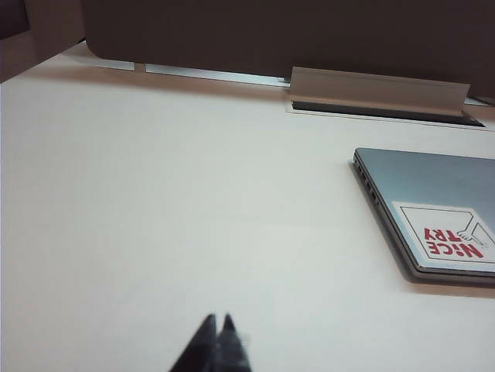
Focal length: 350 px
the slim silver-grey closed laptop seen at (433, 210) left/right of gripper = right
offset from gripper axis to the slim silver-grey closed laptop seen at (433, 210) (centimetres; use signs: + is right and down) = [20, 12]
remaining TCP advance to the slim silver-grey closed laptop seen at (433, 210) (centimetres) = 25
